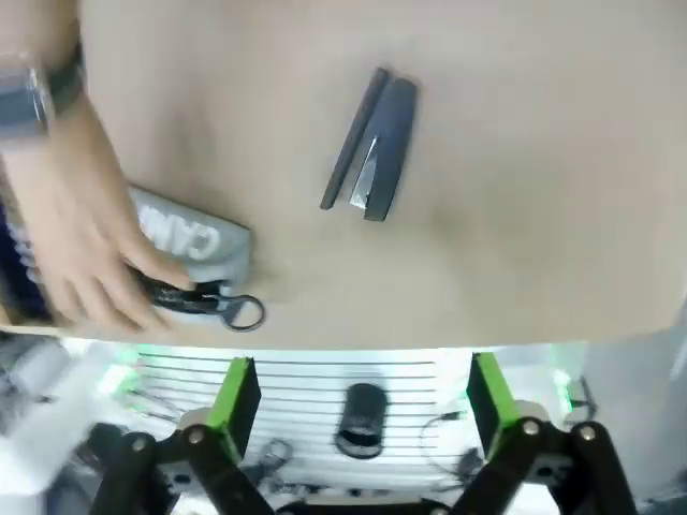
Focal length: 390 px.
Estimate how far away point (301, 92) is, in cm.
29.9
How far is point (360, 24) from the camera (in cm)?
26.6
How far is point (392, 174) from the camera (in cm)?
28.9
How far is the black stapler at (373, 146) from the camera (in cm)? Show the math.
Physical size ≈ 4.6 cm
Endpoints: (346, 136), (404, 158)
Apparent size = √((404 − 346)² + (158 − 136)²) = 62 px
Distance from the camera = focal length × physical size / apparent size = 390 × 4.6 / 62 = 28.9 cm
